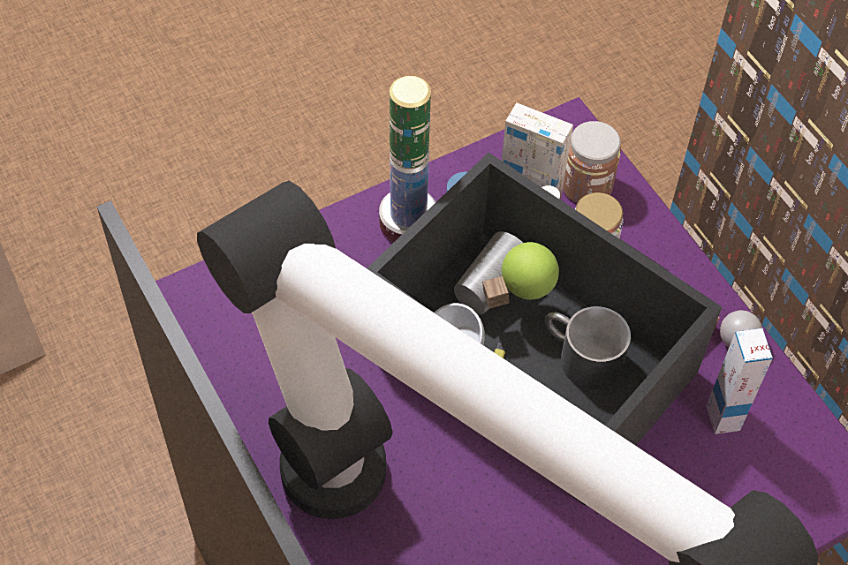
Q: Is the can seen at x=408, y=192 more in the foreground than the point at x=784, y=315? True or false?
A: true
Q: does the point at x=542, y=270 sit closer to the lens than the point at x=812, y=345 does
True or false?
A: true
Q: Say how far the mug seen at x=592, y=345 is from the can seen at x=408, y=192. Measure in m.
A: 0.33m
Q: Between the point at x=110, y=506 and the box seen at x=537, y=146, what's the distance? Measure in m.
A: 1.30m
Q: From where this photo was taken, how far away is the point at x=341, y=126? Measure in m.
A: 3.34m
